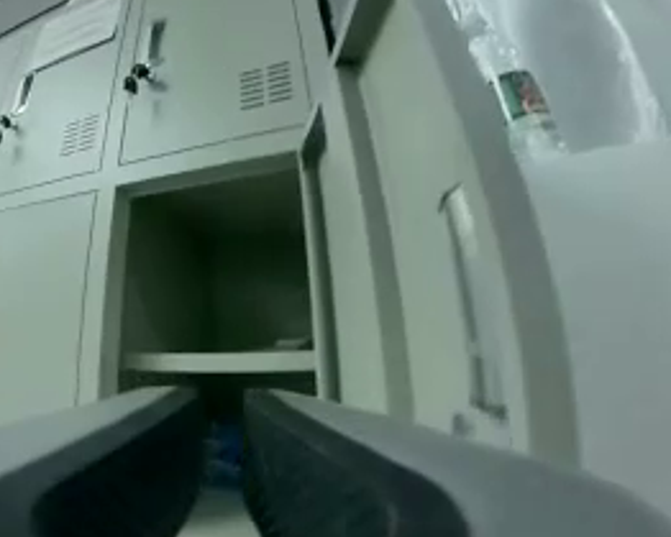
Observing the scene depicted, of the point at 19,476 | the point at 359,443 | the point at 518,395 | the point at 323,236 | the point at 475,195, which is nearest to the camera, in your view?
the point at 19,476

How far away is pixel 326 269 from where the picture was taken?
37.9cm

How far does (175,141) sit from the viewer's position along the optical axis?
0.432 meters

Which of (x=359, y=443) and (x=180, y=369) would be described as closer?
(x=359, y=443)

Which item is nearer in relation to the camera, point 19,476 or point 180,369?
point 19,476

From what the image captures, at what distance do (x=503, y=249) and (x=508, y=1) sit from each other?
551 millimetres

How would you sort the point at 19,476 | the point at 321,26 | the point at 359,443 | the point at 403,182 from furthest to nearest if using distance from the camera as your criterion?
the point at 321,26 > the point at 403,182 > the point at 359,443 > the point at 19,476

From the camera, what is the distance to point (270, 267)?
2.439 ft

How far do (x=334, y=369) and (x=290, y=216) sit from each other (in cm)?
31.3

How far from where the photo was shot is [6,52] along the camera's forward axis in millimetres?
553

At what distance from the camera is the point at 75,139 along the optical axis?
18.02 inches

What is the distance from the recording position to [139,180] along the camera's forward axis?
427mm

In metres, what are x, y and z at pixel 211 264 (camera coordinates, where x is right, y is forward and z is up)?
(-0.236, 0.722, 0.003)

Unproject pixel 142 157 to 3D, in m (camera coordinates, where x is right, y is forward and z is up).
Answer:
(-0.243, 0.434, 0.139)

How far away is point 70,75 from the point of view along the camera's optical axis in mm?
496

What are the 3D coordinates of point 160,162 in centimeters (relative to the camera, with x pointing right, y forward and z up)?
(-21.3, 42.8, 12.9)

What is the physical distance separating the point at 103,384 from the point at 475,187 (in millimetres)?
417

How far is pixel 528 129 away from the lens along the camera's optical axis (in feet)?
1.197

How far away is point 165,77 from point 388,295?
1.453ft

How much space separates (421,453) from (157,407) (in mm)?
65

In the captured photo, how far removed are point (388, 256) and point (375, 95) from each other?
4.31 inches

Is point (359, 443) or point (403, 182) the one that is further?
point (403, 182)

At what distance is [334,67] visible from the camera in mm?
275
